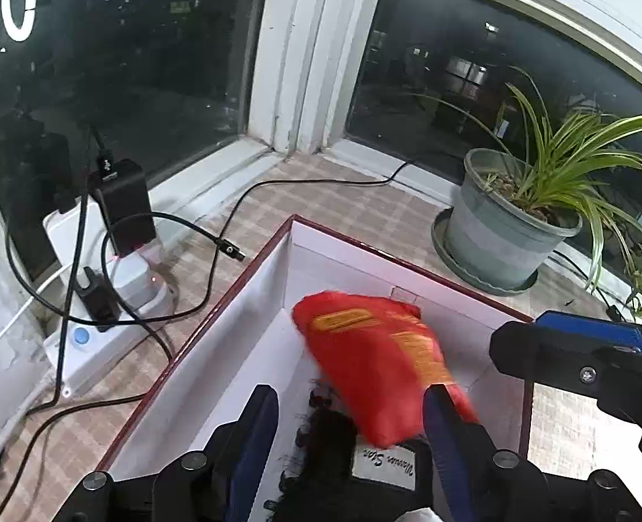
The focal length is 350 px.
depth of the red drawstring bag located at [382, 356] (millimeters)	167
depth of the spot at [241, 288] (millimeters)	201
depth of the spot at [147, 284] (millimeters)	250
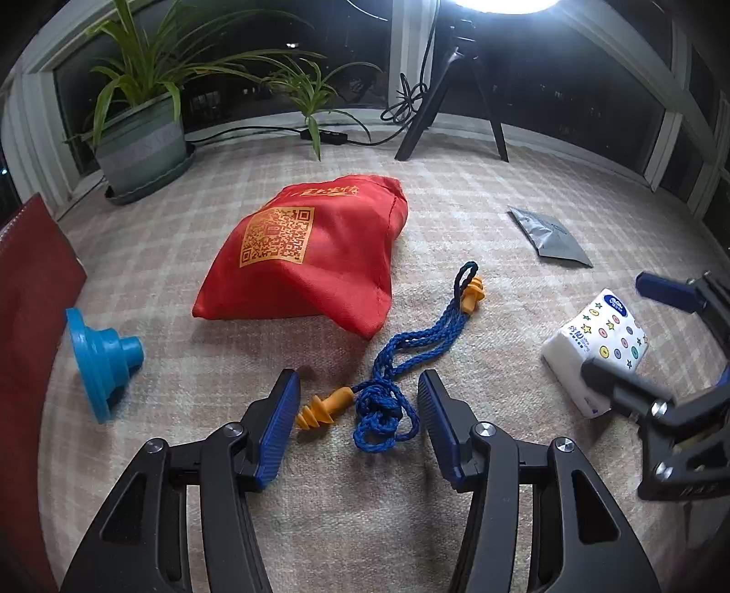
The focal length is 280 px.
depth of the spot at [295, 388] (millimeters)	112
depth of the red pouch located at [310, 260] (millimeters)	120
depth of the checked cloth located at [456, 192] (millimeters)	244
